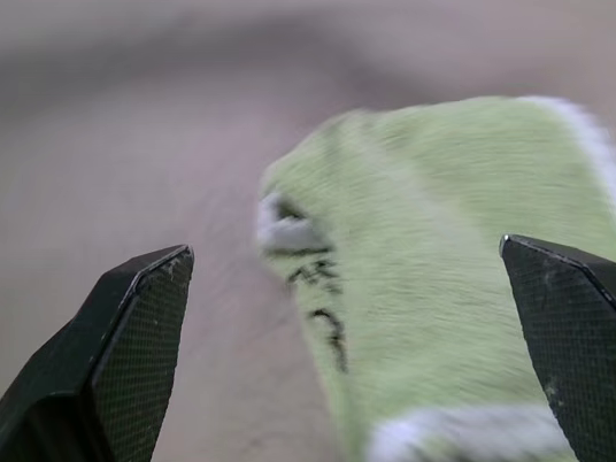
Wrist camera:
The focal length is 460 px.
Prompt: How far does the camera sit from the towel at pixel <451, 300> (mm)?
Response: 139 mm.

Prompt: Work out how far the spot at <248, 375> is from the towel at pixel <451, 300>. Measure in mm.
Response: 71 mm.

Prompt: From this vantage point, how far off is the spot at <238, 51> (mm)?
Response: 268 mm.

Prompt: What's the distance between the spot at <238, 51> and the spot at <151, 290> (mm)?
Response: 224 mm.

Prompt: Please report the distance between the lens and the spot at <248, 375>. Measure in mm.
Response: 153 mm.

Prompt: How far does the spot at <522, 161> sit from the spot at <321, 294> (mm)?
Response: 98 mm.

